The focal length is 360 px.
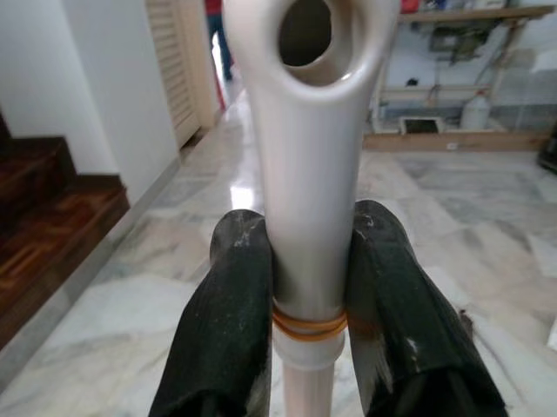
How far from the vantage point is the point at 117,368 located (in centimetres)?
94.4

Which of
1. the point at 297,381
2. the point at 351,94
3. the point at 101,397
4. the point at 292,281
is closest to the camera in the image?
the point at 351,94

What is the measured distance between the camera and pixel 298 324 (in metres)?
0.092

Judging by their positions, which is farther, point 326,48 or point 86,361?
point 86,361

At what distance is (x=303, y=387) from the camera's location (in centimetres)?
11.4

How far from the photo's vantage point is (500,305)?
3.400 feet

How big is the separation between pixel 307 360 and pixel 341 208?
2.05 inches

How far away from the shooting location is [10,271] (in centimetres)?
102.7

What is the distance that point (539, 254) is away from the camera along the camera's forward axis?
1.218 m

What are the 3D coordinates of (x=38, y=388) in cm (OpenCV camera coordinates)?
(-63.1, 47.2, 91.3)

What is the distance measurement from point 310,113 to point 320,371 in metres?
0.083

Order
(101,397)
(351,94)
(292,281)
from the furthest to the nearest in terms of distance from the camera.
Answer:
(101,397) > (292,281) > (351,94)

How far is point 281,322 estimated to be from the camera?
0.092 m

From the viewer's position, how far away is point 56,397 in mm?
892

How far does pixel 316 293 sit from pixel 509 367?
105.3 cm

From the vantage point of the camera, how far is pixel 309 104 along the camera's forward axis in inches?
2.41

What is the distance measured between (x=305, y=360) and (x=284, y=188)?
0.058 meters

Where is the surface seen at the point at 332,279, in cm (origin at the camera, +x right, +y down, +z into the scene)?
(1.2, 1.7, 8.4)

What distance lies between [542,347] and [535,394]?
5.42 inches

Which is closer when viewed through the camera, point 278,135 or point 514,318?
point 278,135

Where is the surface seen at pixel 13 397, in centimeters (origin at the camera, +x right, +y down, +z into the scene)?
(-68.3, 48.5, 89.9)

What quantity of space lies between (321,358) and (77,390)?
3.464 ft

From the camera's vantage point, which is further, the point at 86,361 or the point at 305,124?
the point at 86,361
